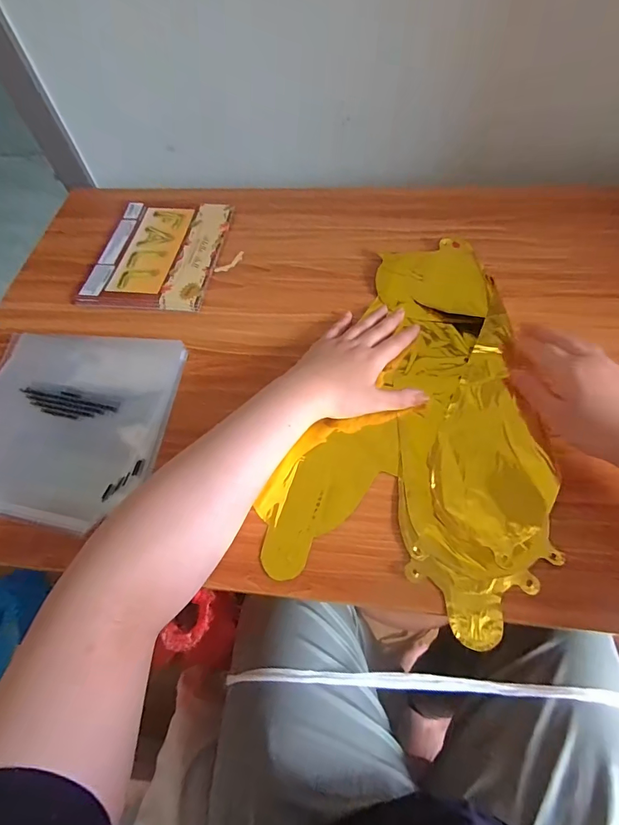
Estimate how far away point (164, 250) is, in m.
0.533
